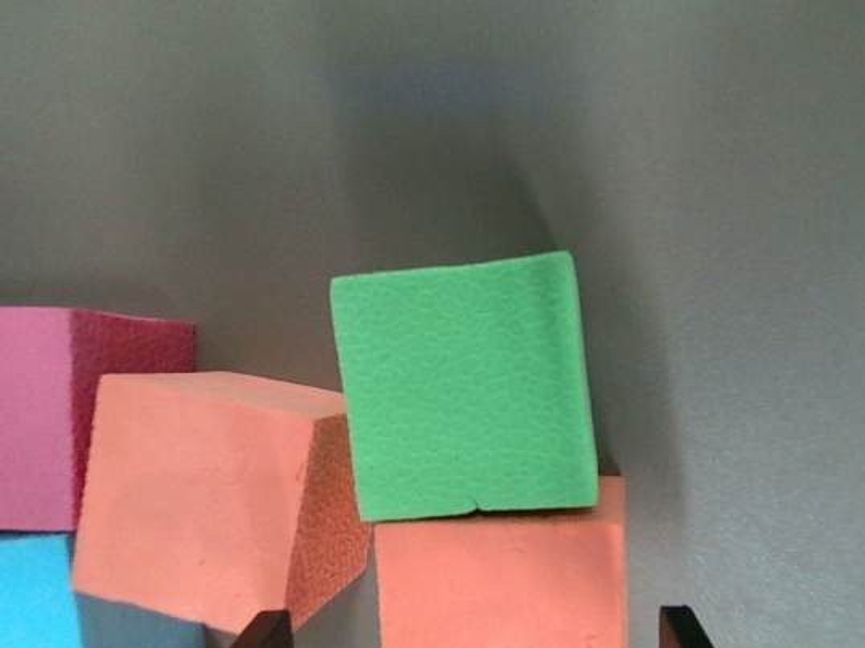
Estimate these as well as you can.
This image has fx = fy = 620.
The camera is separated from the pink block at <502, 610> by 14.6 centimeters.
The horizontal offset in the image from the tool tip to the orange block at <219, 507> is 6.2 centimeters left.
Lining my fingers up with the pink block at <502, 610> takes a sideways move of 0.7 centimeters right.
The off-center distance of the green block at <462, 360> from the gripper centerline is 0.2 centimeters left.
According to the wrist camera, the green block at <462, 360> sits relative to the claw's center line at 6.8 centimeters up.
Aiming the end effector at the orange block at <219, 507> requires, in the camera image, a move up.
